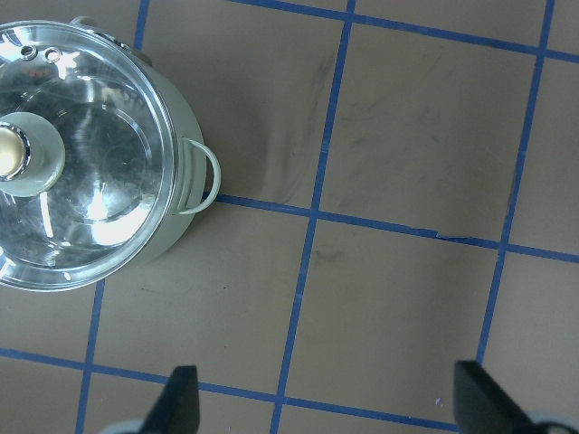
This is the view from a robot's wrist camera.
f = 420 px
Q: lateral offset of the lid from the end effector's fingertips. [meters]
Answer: 0.189 left
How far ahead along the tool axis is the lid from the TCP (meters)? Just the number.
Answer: 0.232
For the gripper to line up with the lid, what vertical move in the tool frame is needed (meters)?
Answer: 0.071 up
